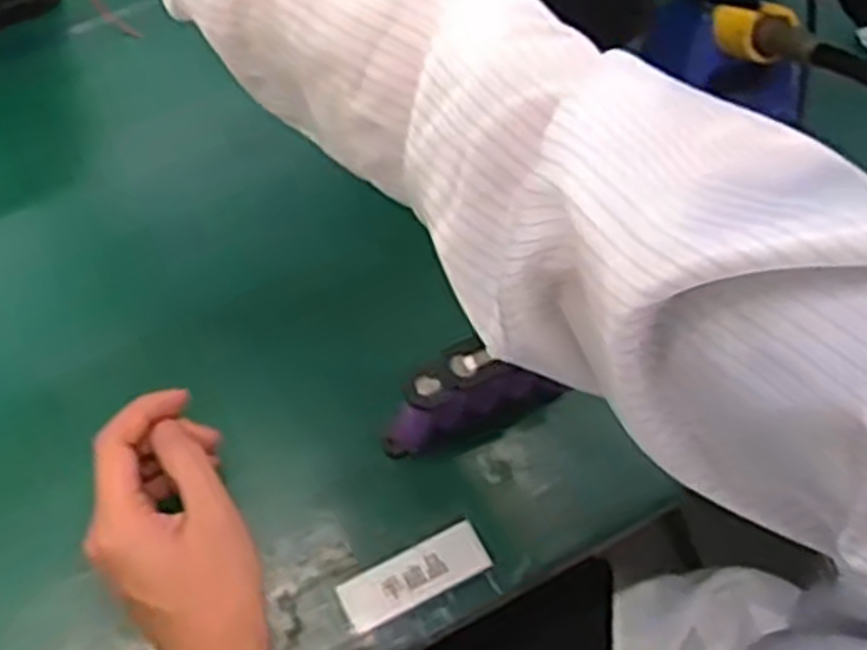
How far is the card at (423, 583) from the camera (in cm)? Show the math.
Edges: (345, 613), (482, 541)
Physical span: about 8.2 cm
Span in pixels = sqrt((482 - 345)^2 + (613 - 541)^2) = 155 px
Focal length: about 970 px
Depth = focal length * physical span / span in pixels = 970 * 8.2 / 155 = 51.3 cm
